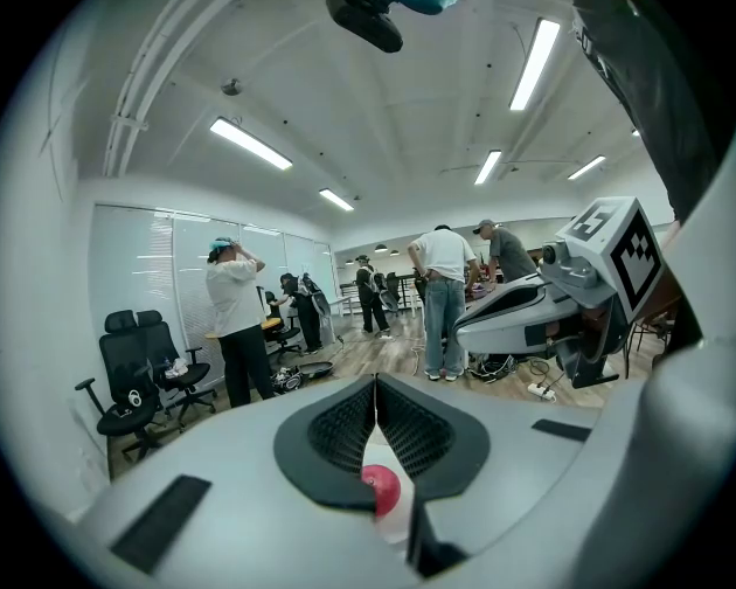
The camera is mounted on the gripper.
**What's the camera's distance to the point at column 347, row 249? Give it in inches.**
198.3 in.

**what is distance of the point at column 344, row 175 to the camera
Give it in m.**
3.631 m.

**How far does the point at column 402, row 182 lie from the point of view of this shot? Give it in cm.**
413.6 cm.

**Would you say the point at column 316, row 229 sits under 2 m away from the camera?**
No.

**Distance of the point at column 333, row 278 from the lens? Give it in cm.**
506.4 cm.

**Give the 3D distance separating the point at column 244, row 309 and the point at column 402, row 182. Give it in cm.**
462.6 cm.

